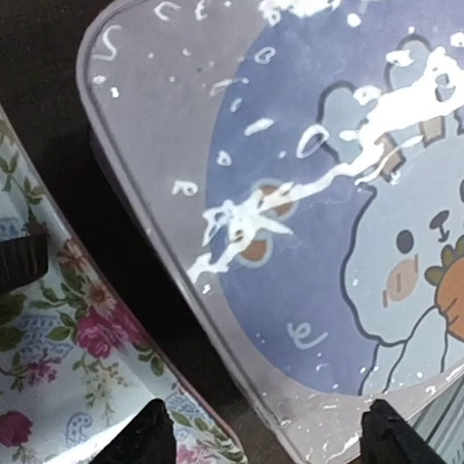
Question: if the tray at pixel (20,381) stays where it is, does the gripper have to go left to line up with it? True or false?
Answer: True.

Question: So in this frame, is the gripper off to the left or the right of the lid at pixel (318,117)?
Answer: Left.

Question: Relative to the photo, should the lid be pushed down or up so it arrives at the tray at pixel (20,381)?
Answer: Down.

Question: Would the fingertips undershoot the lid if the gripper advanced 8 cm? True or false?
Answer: False.

